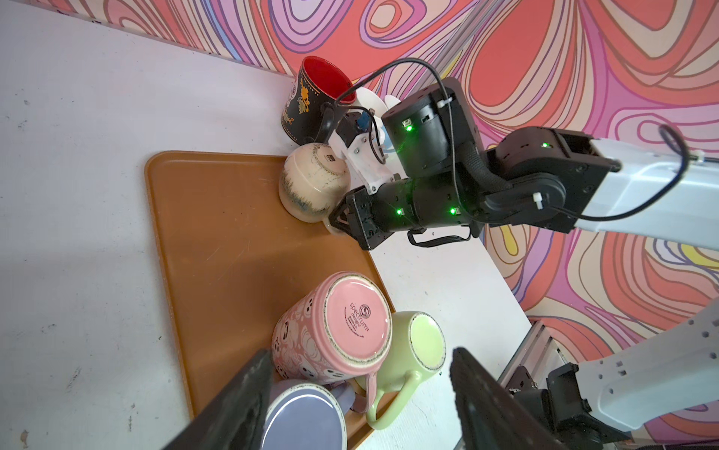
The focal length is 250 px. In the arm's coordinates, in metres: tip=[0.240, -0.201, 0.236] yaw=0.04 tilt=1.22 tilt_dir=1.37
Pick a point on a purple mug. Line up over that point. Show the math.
Purple mug: at (308, 410)
Spot straight below the gripper: (229, 414)
Error right in the image ≈ 0.042 m
Error up in the image ≈ -0.002 m
Image right, in the arm's axes = (cos(yaw), sin(yaw)) = (cos(0.04), sin(0.04)) = (0.999, 0.040)
Image up, in the arm's axes = (-sin(yaw), cos(yaw)) = (-0.040, 0.999)
Move = error right × image right + error up × image up = 0.042 × (0.999, 0.040) + (-0.002) × (-0.040, 0.999) = (0.042, 0.000) m
Goal = tip + move = (0.240, -0.201) + (0.042, 0.000) = (0.282, -0.201) m
Length of the move = √(0.042² + 0.000²) = 0.042 m
Lined up to begin with (within 0.02 m)? 0.042 ≥ 0.02, so no
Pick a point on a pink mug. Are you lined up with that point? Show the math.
Pink mug: at (333, 333)
Spot straight below the gripper: (229, 414)
Error right in the image ≈ 0.043 m
Error up in the image ≈ 0.044 m
Image right, in the arm's axes = (cos(yaw), sin(yaw)) = (cos(0.04), sin(0.04)) = (0.999, 0.040)
Image up, in the arm's axes = (-sin(yaw), cos(yaw)) = (-0.040, 0.999)
Move = error right × image right + error up × image up = 0.043 × (0.999, 0.040) + 0.044 × (-0.040, 0.999) = (0.041, 0.046) m
Goal = tip + move = (0.240, -0.201) + (0.041, 0.046) = (0.281, -0.155) m
Length of the move = √(0.041² + 0.046²) = 0.062 m
Lined up (within 0.02 m)? 0.062 ≥ 0.02, so no
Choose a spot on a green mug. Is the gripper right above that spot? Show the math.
Green mug: at (418, 347)
Spot straight below the gripper: (229, 414)
Error right in the image ≈ 0.150 m
Error up in the image ≈ 0.051 m
Image right, in the arm's axes = (cos(yaw), sin(yaw)) = (cos(0.04), sin(0.04)) = (0.999, 0.040)
Image up, in the arm's axes = (-sin(yaw), cos(yaw)) = (-0.040, 0.999)
Move = error right × image right + error up × image up = 0.150 × (0.999, 0.040) + 0.051 × (-0.040, 0.999) = (0.148, 0.057) m
Goal = tip + move = (0.240, -0.201) + (0.148, 0.057) = (0.388, -0.144) m
Length of the move = √(0.148² + 0.057²) = 0.159 m
Lined up (within 0.02 m)? 0.159 ≥ 0.02, so no
